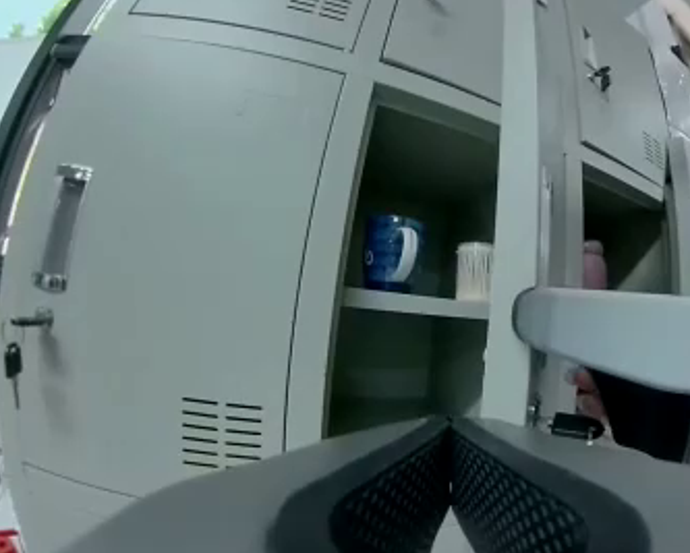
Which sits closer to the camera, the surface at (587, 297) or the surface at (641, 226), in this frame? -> The surface at (587, 297).
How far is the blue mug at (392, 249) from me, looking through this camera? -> 36.2 centimetres.
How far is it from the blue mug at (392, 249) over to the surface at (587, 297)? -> 27.2 centimetres.
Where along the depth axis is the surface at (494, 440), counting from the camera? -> 8.1 centimetres.
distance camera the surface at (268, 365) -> 26.5 centimetres.
